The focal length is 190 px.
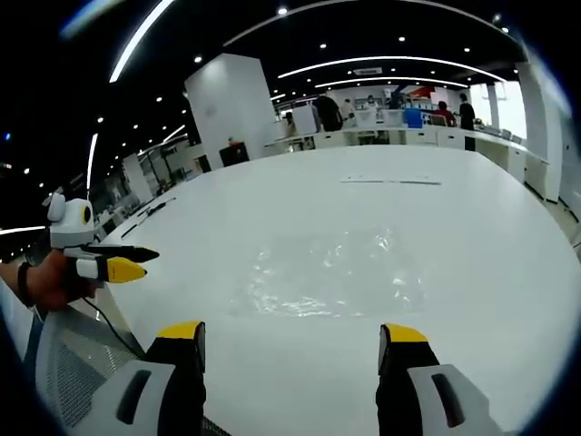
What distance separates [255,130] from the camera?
240.2cm

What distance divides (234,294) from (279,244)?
0.396ft

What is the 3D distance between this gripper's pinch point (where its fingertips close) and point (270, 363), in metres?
0.09

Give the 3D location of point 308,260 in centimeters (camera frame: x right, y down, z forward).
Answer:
(2.6, 4.1, 28.4)

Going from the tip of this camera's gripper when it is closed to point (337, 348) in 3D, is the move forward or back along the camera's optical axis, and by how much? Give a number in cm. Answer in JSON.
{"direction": "forward", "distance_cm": 3.2}

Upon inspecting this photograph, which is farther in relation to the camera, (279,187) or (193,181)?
(193,181)

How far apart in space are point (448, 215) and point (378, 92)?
6489 millimetres

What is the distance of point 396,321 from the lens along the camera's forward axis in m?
0.16

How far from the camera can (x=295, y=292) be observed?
0.778 feet

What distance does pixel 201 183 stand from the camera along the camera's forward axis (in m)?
1.09

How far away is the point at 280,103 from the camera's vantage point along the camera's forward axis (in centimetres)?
484.4

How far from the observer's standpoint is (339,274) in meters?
0.24

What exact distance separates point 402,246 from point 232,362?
0.28m

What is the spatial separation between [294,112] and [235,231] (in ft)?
7.60

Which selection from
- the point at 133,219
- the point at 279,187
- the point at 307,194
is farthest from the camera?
the point at 133,219

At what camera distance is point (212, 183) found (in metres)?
1.00

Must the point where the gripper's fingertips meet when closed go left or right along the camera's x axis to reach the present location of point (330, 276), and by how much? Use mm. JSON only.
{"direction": "right", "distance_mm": 42}

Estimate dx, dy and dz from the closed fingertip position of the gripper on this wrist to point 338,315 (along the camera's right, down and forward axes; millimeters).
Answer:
(41, 36, 65)

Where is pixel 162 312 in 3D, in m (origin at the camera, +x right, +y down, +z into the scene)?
(-0.214, 0.133, 0.244)

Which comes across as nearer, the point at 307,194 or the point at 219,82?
the point at 307,194

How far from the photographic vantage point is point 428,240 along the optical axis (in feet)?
0.81

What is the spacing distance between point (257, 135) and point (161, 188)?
312.9 cm

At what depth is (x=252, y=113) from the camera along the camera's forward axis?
2.34 m

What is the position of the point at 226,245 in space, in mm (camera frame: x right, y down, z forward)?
(-132, 26, 375)

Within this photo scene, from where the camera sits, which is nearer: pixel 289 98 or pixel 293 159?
pixel 293 159

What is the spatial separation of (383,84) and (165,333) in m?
7.03

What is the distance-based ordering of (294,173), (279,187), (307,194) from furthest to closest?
(294,173) → (279,187) → (307,194)
